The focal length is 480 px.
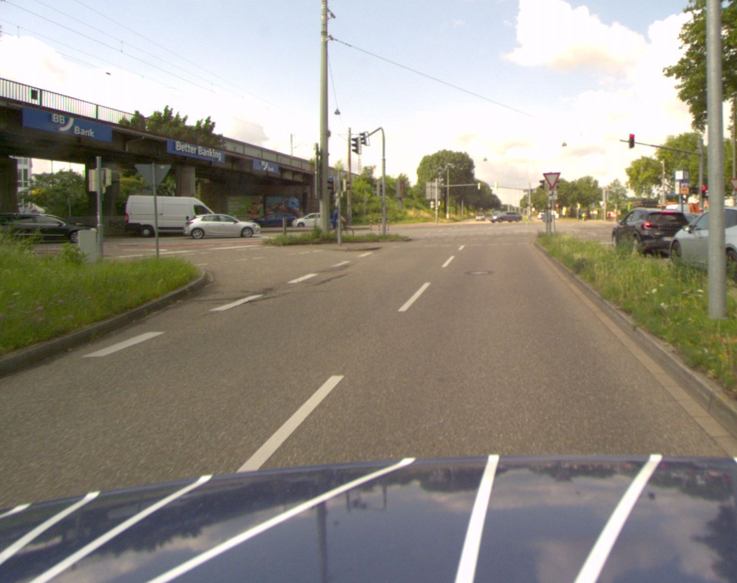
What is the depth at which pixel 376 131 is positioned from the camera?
27.7m

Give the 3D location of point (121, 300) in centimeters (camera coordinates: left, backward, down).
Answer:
(371, -909, 4)

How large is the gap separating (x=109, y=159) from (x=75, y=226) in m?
10.4

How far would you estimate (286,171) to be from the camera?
53.7 metres

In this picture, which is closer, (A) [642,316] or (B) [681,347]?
(B) [681,347]

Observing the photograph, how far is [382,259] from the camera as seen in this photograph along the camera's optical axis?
1727 centimetres

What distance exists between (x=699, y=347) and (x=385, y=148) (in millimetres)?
23333

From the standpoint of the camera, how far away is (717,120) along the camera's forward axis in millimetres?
17114

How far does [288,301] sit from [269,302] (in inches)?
13.5

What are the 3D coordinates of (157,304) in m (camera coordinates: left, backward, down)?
(3.58, -10.13, 0.13)

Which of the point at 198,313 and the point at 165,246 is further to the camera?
the point at 165,246

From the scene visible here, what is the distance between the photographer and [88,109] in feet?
96.0

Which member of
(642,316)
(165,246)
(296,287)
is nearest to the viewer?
(642,316)

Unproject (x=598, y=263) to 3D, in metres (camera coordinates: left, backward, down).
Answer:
(-5.32, -10.23, -0.55)

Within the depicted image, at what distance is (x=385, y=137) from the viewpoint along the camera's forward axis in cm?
2603

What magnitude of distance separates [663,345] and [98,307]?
8.10m

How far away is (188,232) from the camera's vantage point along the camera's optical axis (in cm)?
3015

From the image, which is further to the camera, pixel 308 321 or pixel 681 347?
pixel 308 321

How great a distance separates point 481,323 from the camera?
712 cm

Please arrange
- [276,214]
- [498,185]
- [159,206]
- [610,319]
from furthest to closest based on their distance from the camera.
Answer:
[498,185], [276,214], [159,206], [610,319]

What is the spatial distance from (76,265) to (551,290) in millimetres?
11609

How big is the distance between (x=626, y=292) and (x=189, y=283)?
964 centimetres

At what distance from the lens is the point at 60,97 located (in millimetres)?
27675
